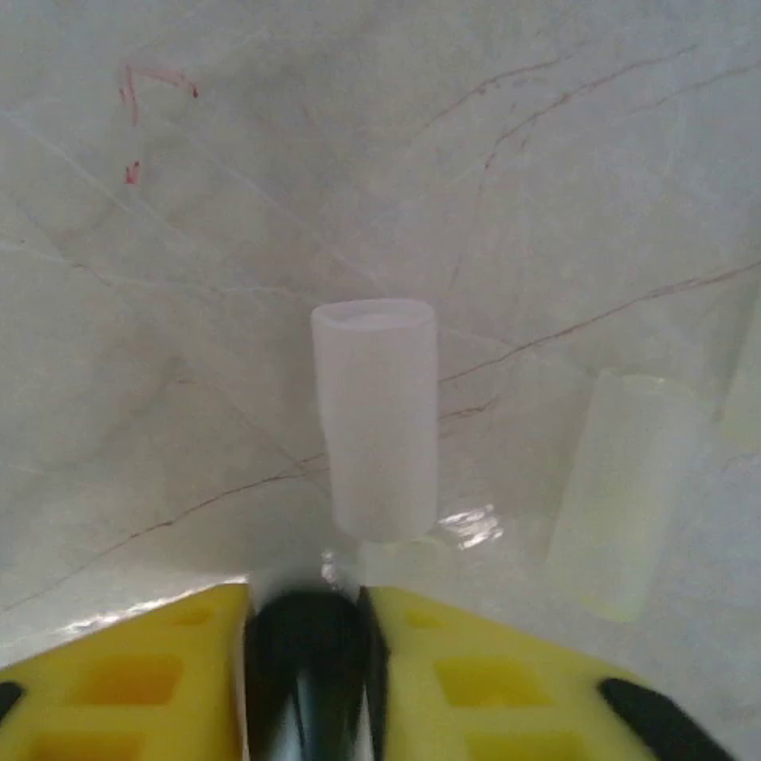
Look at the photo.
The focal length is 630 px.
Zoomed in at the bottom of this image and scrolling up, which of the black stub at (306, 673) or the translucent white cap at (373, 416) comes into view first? the black stub
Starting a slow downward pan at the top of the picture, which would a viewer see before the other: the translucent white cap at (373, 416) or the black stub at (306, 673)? the translucent white cap
